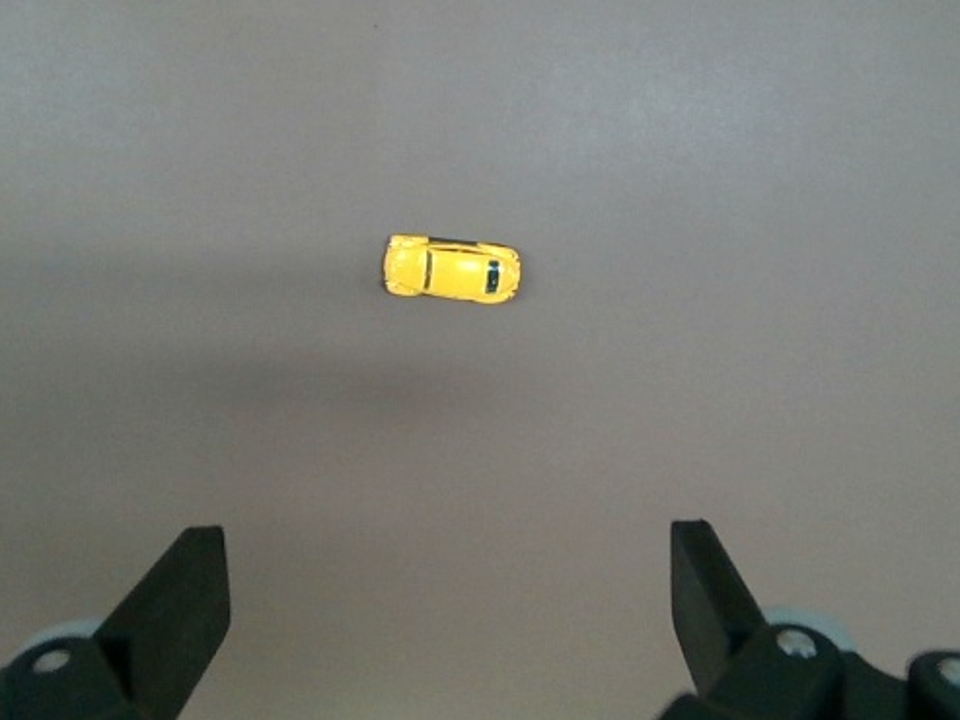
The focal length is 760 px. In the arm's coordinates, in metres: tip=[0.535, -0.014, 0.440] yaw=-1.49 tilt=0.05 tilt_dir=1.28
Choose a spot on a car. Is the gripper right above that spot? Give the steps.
Car: at (472, 271)
Where the gripper would land: (506, 284)
Gap right in the picture ~ -0.024 m
Gap up in the picture ~ 0.012 m
Picture right, in the arm's axes = (cos(yaw), sin(yaw)) = (cos(-1.49), sin(-1.49)) = (0.081, -0.997)
Picture up, in the arm's axes = (-sin(yaw), cos(yaw)) = (0.997, 0.081)
Move = gap right * picture right + gap up * picture up = -0.024 * (0.081, -0.997) + 0.012 * (0.997, 0.081) = (0.010, 0.025) m
Target = tip + move = (0.535, -0.014) + (0.010, 0.025) = (0.545, 0.011) m
Distance to move = sqrt(0.010**2 + 0.025**2) = 0.027 m
Lined up (within 0.02 m)? 0.027 >= 0.02, so no
